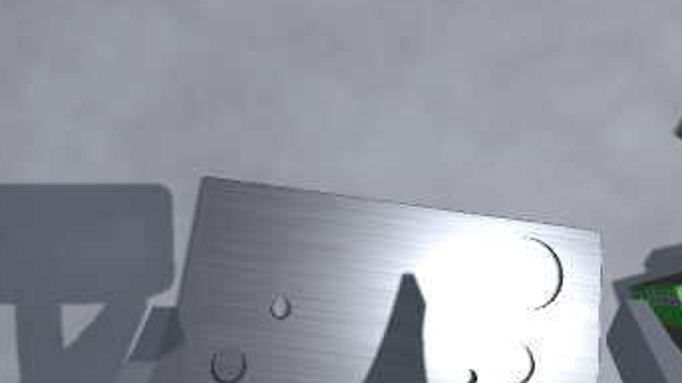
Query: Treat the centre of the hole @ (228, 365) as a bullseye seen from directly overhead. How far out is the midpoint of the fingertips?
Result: 0.064 meters
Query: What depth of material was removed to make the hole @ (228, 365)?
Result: 0.007 meters
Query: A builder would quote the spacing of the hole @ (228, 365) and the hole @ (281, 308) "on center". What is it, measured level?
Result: 0.032 meters
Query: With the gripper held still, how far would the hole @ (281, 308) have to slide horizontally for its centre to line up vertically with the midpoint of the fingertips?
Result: 0.037 meters
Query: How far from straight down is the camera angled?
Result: 9 degrees
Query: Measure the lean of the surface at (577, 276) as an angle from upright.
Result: 90 degrees
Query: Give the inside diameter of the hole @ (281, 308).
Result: 0.009 meters
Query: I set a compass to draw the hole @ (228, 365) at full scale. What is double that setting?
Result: 0.015 meters
